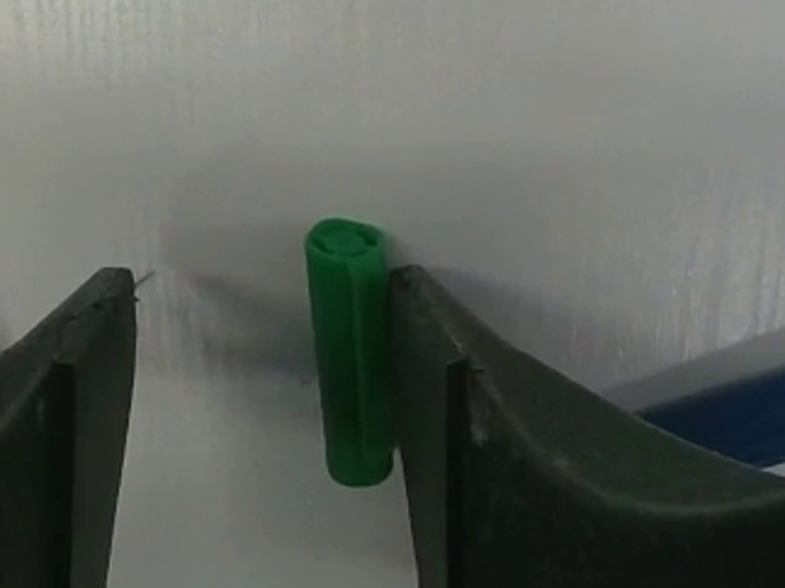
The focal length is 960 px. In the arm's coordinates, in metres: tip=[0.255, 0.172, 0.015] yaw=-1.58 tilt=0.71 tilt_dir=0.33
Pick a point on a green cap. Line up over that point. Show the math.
Green cap: pixel (346, 261)
Where the gripper would land: (271, 277)
Error right in the picture ≈ 0.014 m
Error up in the picture ≈ 0.007 m
Picture right, in the arm's axes = (cos(yaw), sin(yaw)) = (cos(-1.58), sin(-1.58)) = (-0.009, -1.000)
Picture up, in the arm's axes = (-sin(yaw), cos(yaw)) = (1.000, -0.009)
Move = error right × picture right + error up × picture up = 0.014 × (-0.009, -1.000) + 0.007 × (1.000, -0.009) = (0.007, -0.014) m
Target = tip + move = (0.255, 0.172) + (0.007, -0.014) = (0.262, 0.158) m
Distance to move = √(0.007² + (-0.014)²) = 0.016 m
Lined up before the move (within 0.02 m)? 0.016 < 0.02, so yes
